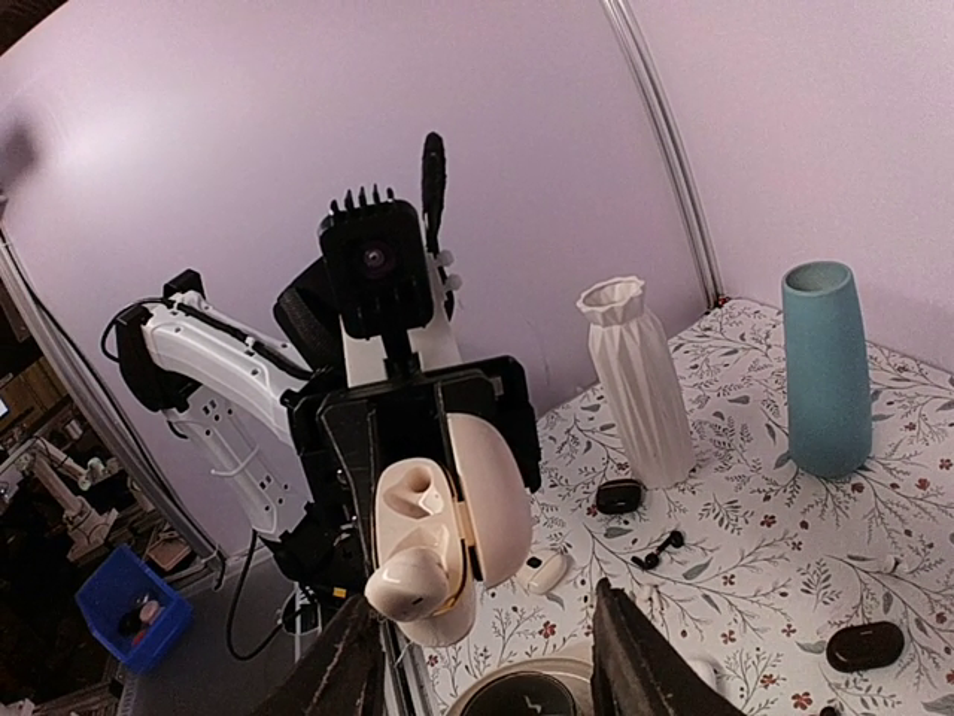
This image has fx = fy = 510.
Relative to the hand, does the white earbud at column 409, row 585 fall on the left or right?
left

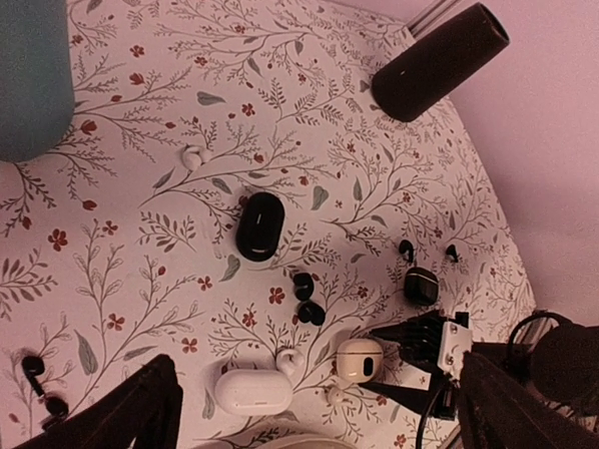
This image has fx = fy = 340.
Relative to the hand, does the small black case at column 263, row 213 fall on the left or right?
left

